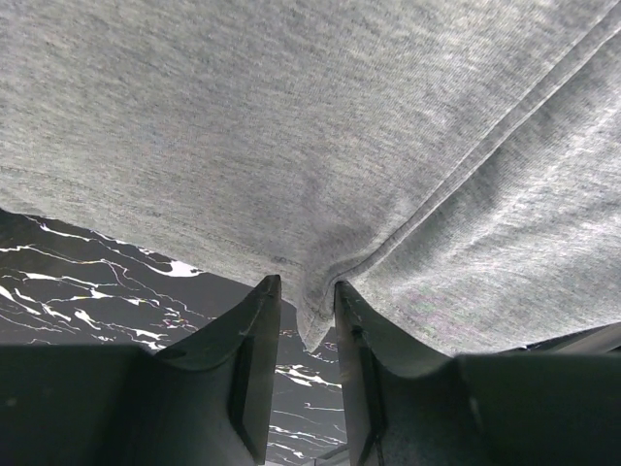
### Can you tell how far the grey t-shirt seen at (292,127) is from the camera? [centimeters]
11.1

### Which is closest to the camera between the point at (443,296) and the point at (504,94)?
point at (504,94)

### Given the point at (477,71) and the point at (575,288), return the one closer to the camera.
point at (477,71)

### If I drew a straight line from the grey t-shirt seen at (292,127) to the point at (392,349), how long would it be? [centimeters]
6.8

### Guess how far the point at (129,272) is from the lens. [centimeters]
18.9

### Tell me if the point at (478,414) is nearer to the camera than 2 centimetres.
Nope

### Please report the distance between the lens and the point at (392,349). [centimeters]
7.8

